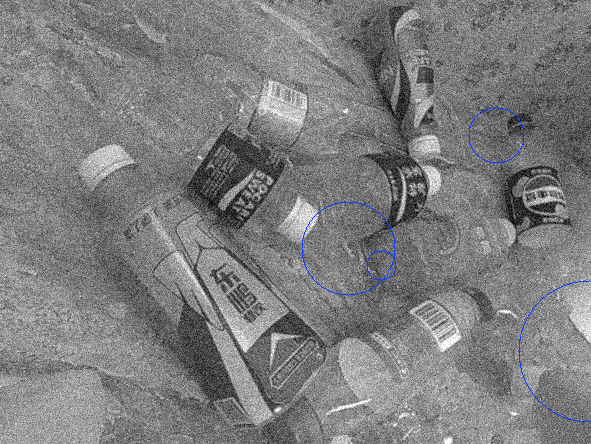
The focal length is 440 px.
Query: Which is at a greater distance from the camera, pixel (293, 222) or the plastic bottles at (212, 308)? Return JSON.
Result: {"value": "pixel (293, 222)"}
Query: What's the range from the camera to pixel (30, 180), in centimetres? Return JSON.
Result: {"value_cm": 28.1}
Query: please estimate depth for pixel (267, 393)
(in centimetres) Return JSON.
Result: {"value_cm": 23.1}
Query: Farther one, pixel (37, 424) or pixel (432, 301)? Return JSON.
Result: {"value": "pixel (432, 301)"}
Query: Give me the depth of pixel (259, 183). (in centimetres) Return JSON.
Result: {"value_cm": 28.7}
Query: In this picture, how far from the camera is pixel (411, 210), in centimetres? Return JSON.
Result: {"value_cm": 36.8}
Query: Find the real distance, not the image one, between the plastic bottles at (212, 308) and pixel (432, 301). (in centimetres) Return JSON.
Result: {"value_cm": 17.5}
